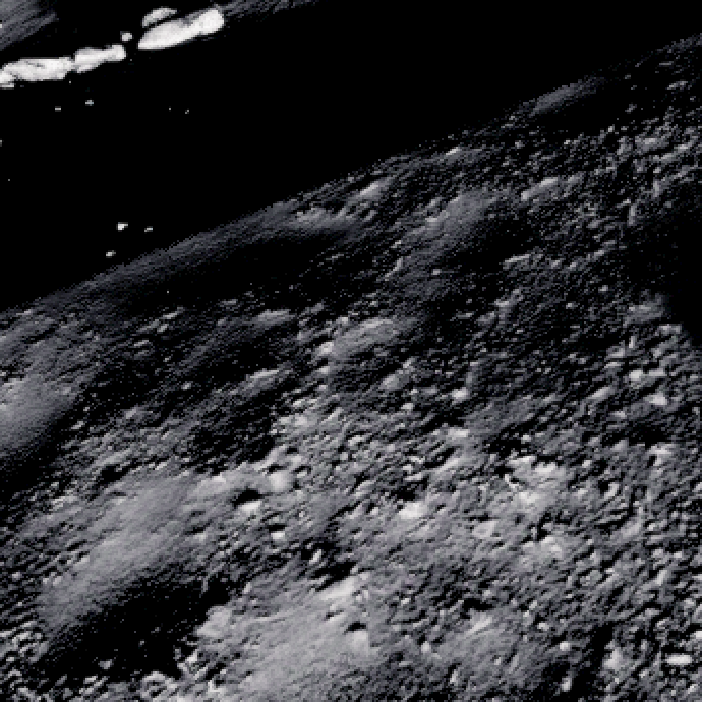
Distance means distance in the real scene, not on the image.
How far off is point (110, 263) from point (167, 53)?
19.6 feet

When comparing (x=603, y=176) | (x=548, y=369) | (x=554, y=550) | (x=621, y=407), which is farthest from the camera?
(x=603, y=176)

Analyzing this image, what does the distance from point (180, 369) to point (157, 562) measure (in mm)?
1001

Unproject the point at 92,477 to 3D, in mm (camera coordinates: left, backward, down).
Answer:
(1142, -2926, 570)

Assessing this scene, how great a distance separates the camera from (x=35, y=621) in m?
2.53

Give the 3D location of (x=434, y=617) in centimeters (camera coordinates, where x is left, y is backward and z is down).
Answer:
(-28, -210, 88)

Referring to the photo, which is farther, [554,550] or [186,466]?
[186,466]

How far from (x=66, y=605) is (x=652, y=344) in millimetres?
2533

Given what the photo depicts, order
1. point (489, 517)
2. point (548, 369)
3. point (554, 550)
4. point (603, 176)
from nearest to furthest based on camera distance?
point (554, 550) → point (489, 517) → point (548, 369) → point (603, 176)

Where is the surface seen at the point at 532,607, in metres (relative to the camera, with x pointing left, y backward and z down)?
(-0.58, -2.03, 0.82)

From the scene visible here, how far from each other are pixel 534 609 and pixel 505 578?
0.43ft

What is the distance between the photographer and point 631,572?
6.60 ft

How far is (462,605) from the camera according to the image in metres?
2.10

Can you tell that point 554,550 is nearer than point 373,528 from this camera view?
Yes

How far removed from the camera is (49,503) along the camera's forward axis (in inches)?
114

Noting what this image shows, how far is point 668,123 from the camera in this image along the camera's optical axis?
370 cm

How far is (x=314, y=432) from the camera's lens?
8.96ft

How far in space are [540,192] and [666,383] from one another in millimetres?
1472

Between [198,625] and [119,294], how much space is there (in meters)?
2.15

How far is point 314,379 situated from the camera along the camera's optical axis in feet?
9.64

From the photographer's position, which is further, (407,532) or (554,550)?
(407,532)

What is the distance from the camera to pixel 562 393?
2.54 meters

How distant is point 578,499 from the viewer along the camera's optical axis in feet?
7.26
